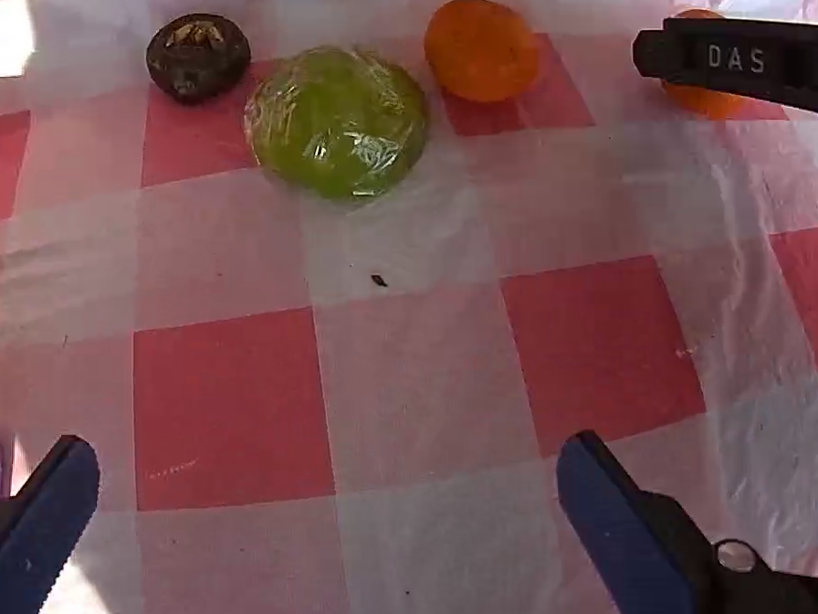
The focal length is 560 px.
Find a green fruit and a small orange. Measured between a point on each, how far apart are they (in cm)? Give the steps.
Green fruit: pixel (339, 121), depth ≈ 16.3 cm
Small orange: pixel (480, 50), depth ≈ 17.2 cm
Gap across the image ≈ 5.6 cm
Depth gap = 17.2 − 16.3 = 0.9 cm
Total distance = √(gap across the image² + depth gap²) = √(5.6² + 0.9²) = 5.7 cm
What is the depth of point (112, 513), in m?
0.143
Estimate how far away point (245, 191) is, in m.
0.187
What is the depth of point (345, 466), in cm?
14.5
